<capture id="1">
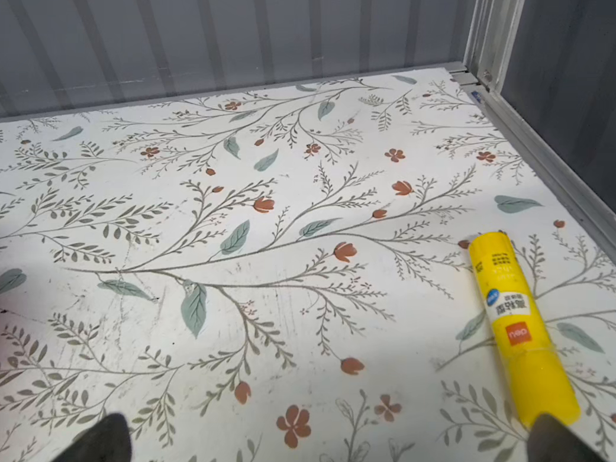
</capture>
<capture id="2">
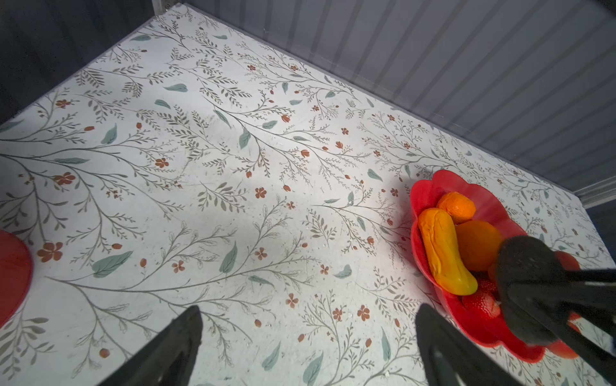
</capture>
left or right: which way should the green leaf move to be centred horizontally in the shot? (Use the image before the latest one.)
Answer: Left.
